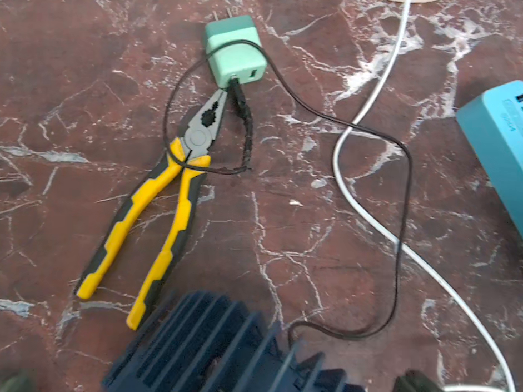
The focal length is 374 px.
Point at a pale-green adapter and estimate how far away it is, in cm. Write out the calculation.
Location: (233, 53)
Opposite edges: (207, 60), (260, 43)
Size in pixels = sqrt((260 - 207)^2 + (60 - 43)^2) = 56 px
Physical size ≈ 4.4 cm
Depth = focal length * physical size / size in pixels = 374 * 4.4 / 56 = 29.4 cm
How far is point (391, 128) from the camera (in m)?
0.32
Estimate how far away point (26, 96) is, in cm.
29.8
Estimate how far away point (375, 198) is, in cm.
30.1
